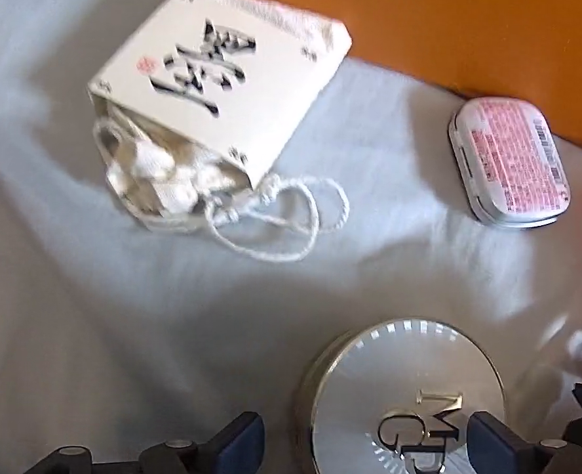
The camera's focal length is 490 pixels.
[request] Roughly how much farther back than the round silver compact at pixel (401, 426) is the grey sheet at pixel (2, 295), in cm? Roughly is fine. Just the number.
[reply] 2
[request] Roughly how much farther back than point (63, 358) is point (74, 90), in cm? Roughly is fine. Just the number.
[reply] 3
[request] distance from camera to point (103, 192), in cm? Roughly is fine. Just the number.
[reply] 17
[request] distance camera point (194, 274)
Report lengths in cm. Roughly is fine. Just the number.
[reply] 17
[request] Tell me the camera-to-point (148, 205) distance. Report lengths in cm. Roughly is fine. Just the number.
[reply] 17
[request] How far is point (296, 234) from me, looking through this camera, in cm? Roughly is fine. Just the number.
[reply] 18
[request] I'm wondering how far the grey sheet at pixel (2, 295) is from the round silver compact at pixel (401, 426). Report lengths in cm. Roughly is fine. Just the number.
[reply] 14
